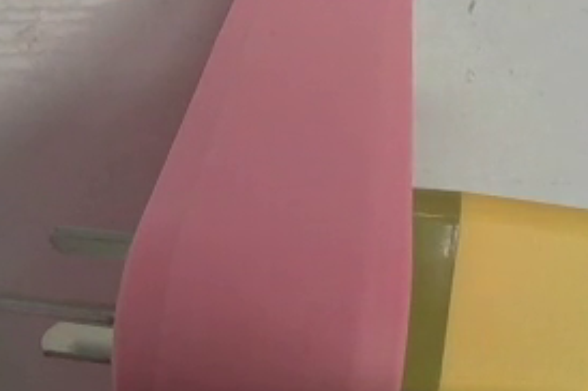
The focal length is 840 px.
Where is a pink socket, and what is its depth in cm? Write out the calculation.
Location: (273, 211)
Endpoints: (132, 243), (412, 270)
Span in pixels = sqrt((412 - 132)^2 + (270 - 243)^2) = 281 px
Physical span ≈ 3.1 cm
Depth = focal length * physical span / span in pixels = 840 * 3.1 / 281 = 9.3 cm
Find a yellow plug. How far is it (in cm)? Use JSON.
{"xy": [520, 306], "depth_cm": 15.9}
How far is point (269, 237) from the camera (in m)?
0.092
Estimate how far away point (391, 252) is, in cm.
9.3
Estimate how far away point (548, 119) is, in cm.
25.8
